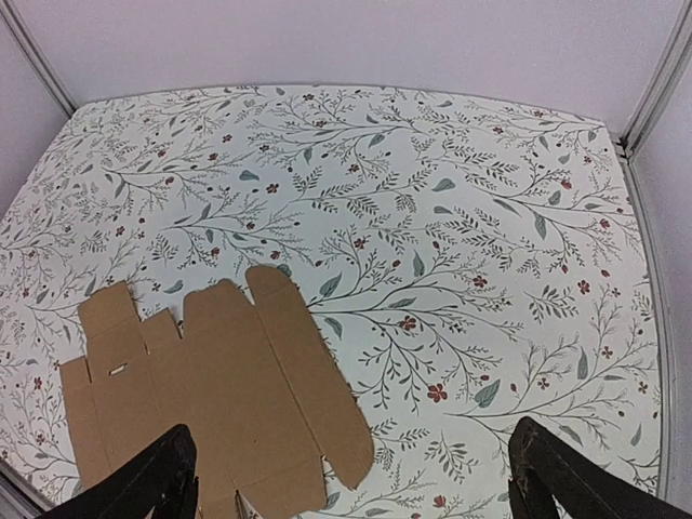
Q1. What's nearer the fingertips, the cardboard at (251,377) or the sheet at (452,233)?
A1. cardboard

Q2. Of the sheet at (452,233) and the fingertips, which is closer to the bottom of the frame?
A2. the fingertips

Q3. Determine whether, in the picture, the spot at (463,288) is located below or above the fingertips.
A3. above

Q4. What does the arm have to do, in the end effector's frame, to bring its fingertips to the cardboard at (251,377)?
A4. 96 mm left; 167 mm down; 203 mm forward

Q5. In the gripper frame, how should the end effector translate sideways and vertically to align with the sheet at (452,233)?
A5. 119 mm right; 58 mm down

